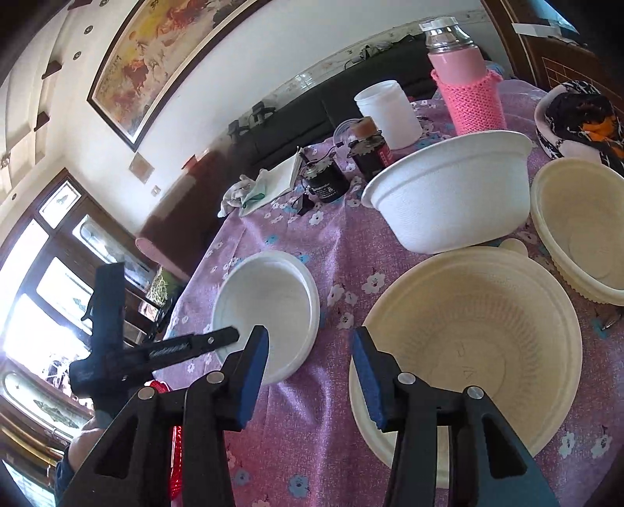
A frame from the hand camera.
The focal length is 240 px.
Q: Which object has the greater depth, the spot at [110, 198] or the spot at [174, 171]? Answer in a sentence.
A: The spot at [110, 198] is farther.
Q: Between the spot at [137, 305] and the spot at [397, 325], which is at greater depth? Tell me briefly.
A: The spot at [137, 305], I'd say.
Q: From this vantage point, how far off is the spot at [306, 168]? Tell me briefly.
A: 1.2 ft or so.
